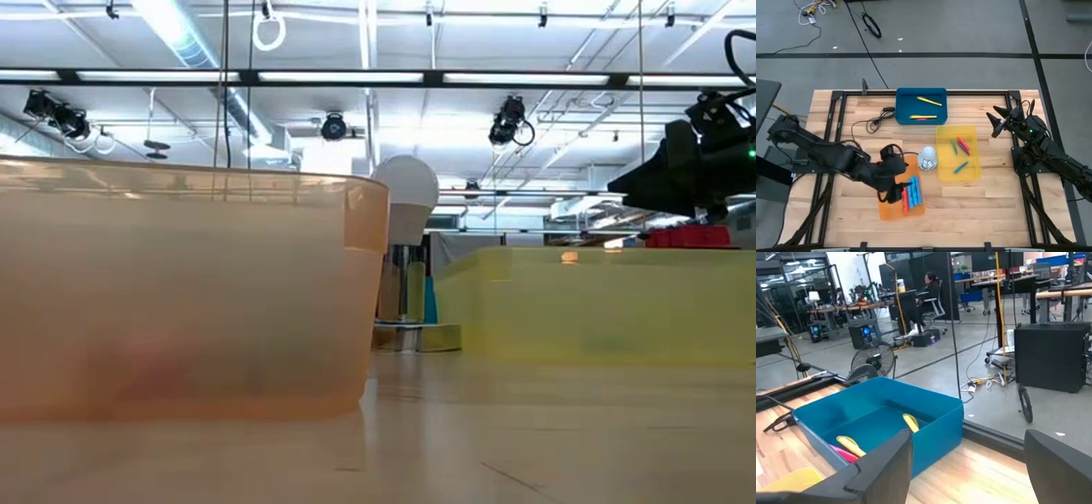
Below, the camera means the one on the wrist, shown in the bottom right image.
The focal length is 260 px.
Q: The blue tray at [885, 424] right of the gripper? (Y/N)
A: N
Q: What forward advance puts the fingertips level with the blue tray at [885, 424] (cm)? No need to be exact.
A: 36 cm
